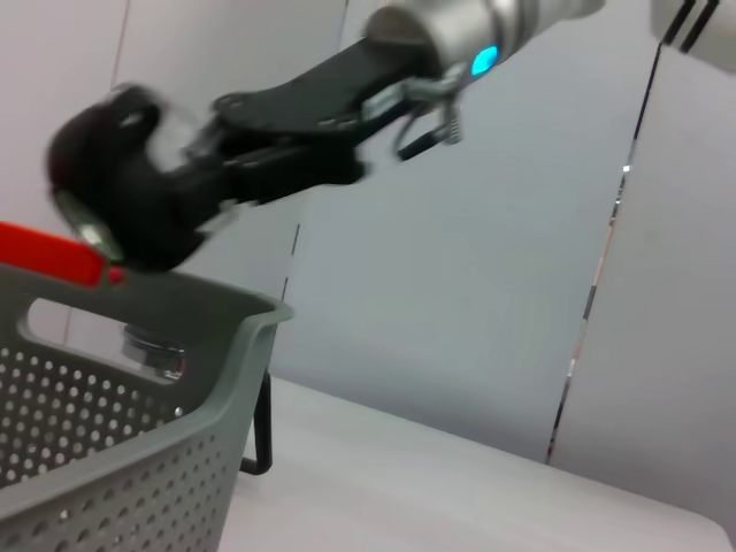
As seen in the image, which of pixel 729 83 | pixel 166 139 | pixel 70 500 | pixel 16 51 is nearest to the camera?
pixel 70 500

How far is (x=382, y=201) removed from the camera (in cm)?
91.1

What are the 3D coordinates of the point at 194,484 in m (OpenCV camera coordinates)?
(-0.069, 0.085, 0.295)

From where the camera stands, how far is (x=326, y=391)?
940 mm

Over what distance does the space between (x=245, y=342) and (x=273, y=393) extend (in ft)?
1.865

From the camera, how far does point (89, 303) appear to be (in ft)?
1.328

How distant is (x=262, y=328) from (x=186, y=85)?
43.3 centimetres

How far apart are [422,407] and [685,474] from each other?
0.322 m

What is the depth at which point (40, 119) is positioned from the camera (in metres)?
0.516

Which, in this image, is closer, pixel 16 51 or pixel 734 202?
pixel 16 51

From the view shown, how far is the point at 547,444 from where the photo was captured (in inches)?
34.75

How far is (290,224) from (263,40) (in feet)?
0.814

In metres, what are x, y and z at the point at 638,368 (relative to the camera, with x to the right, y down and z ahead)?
(0.337, 0.106, 0.855)

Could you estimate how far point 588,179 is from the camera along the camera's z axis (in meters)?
0.858

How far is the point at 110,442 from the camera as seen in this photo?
40.1cm

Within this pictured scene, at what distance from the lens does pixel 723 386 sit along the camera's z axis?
0.834 m

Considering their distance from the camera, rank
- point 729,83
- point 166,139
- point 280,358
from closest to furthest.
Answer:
point 166,139, point 729,83, point 280,358

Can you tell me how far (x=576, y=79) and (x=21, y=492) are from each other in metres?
0.814

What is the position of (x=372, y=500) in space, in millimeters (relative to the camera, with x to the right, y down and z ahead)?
(10, 190, 606)

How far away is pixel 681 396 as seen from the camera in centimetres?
84.6

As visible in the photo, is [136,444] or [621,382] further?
[621,382]

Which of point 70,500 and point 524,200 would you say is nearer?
point 70,500

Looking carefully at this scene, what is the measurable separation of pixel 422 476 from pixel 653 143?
0.482 m
